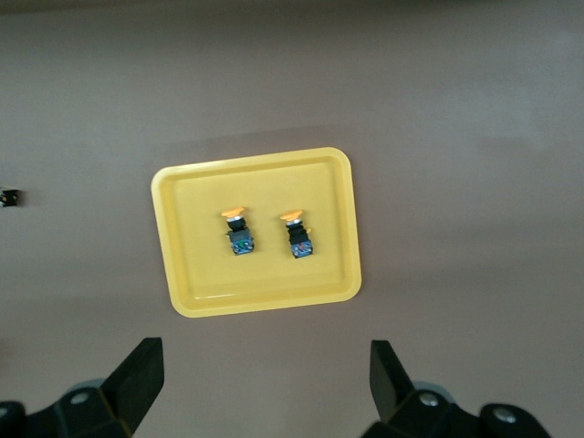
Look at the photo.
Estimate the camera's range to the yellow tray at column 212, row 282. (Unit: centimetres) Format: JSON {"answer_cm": 64.1}
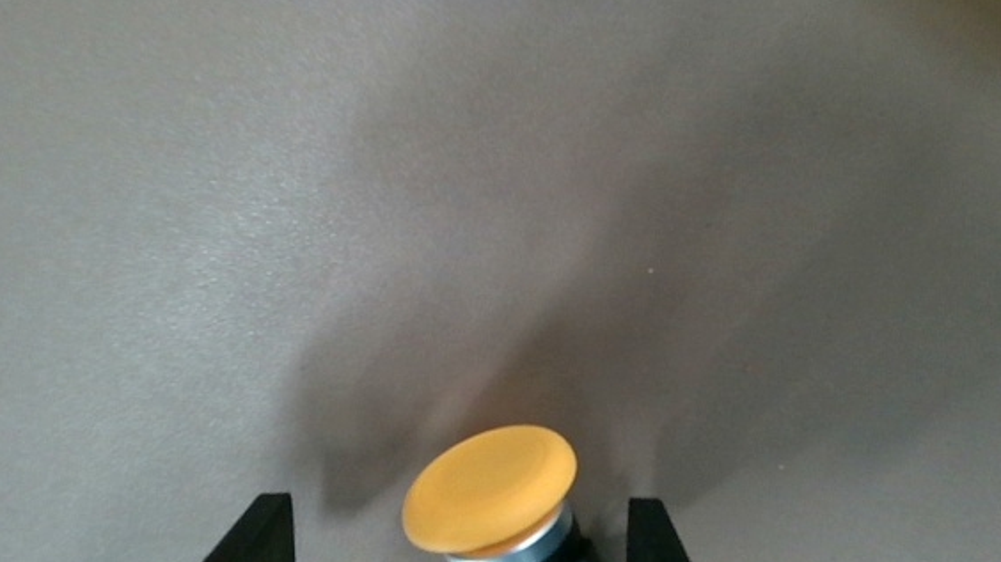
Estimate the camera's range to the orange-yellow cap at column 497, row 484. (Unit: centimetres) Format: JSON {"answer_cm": 14.1}
